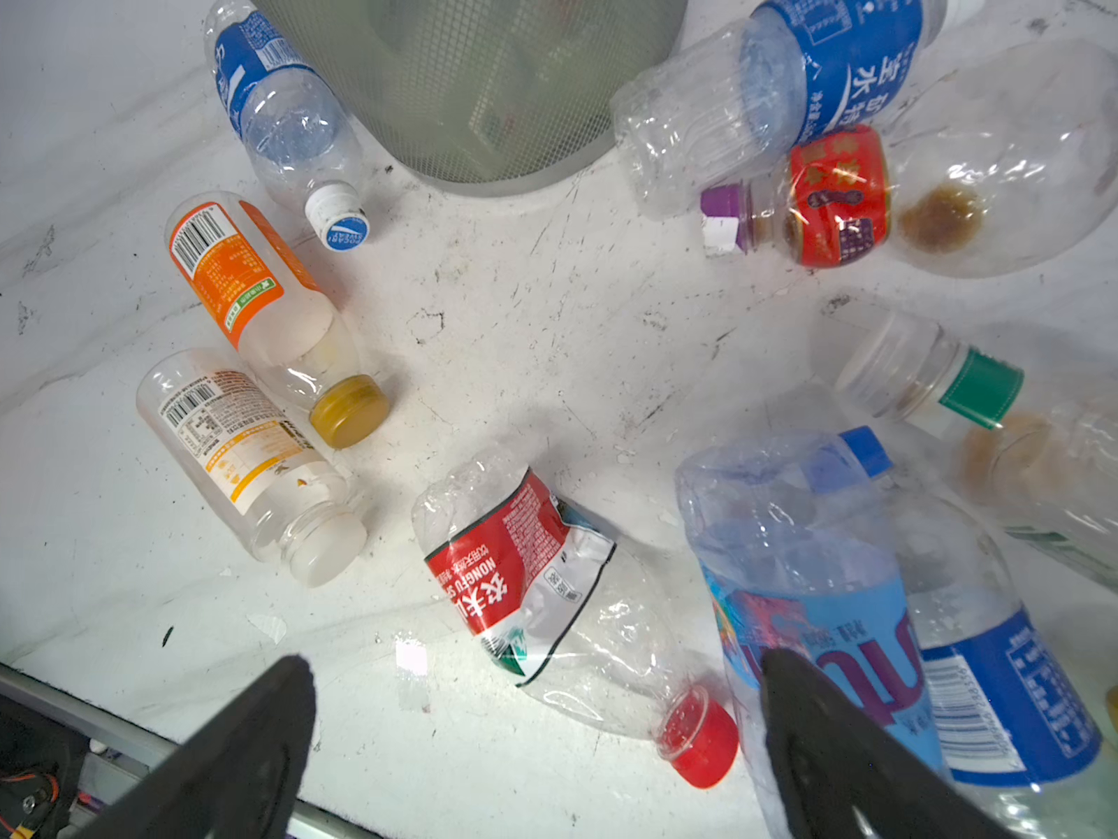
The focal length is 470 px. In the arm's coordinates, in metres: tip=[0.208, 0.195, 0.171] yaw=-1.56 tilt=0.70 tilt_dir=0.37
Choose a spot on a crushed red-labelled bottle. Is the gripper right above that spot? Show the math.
Crushed red-labelled bottle: pixel (563, 610)
Going straight down, the gripper lands at: (613, 568)
Gap right in the image ≈ -0.017 m
Gap up in the image ≈ -0.011 m
Image right, in the arm's axes = (cos(yaw), sin(yaw)) = (cos(-1.56), sin(-1.56)) = (0.011, -1.000)
Image up, in the arm's axes = (-sin(yaw), cos(yaw)) = (1.000, 0.011)
Move = gap right × image right + gap up × image up = -0.017 × (0.011, -1.000) + (-0.011) × (1.000, 0.011) = (-0.011, 0.017) m
Target = tip + move = (0.208, 0.195) + (-0.011, 0.017) = (0.197, 0.212) m
Distance to move = √((-0.011)² + 0.017²) = 0.02025 m
Lined up (within 0.02 m)? 0.02025 ≥ 0.02, so no
